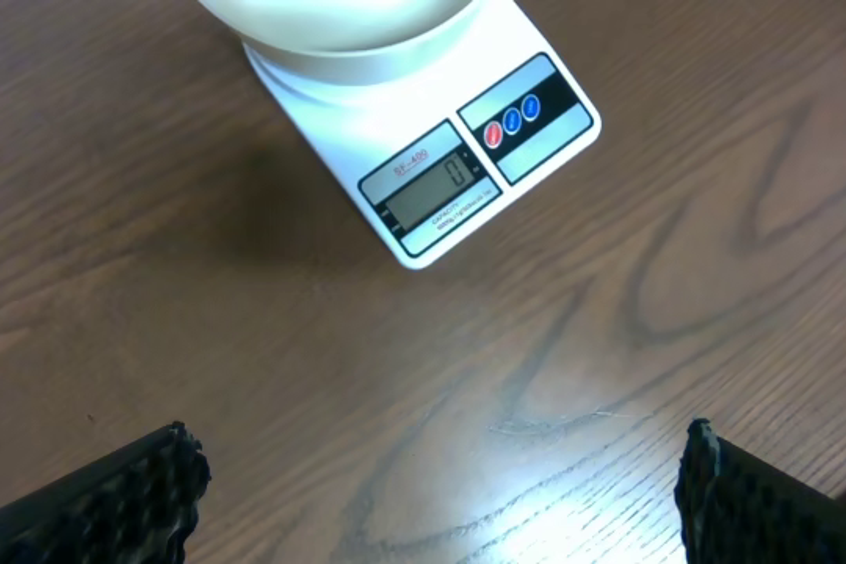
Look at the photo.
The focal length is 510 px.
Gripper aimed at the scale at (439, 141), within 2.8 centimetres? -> Yes.
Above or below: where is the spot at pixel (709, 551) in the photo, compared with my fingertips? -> Below.
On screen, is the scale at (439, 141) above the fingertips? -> Yes.
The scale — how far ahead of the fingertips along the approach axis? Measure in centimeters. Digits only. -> 23
